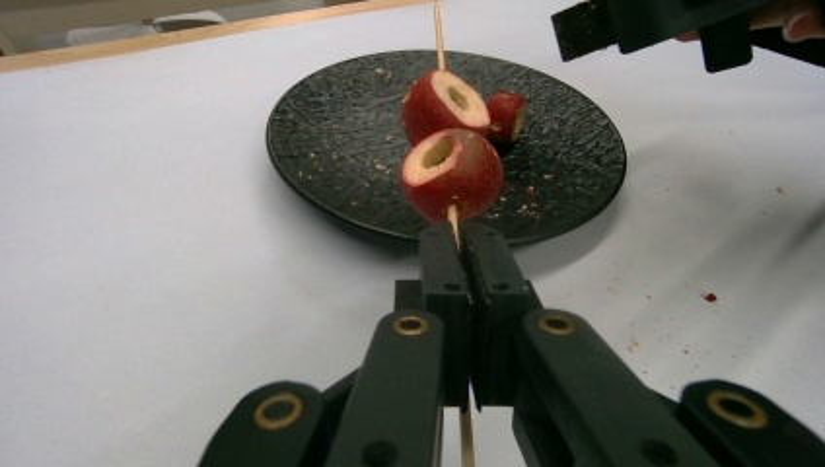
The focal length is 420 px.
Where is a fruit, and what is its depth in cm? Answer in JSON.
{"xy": [450, 170], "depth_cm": 13.7}
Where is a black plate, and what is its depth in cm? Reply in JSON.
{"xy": [335, 141], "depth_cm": 24.9}
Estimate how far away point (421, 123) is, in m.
0.18
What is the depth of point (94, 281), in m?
0.18
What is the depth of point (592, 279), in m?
0.20
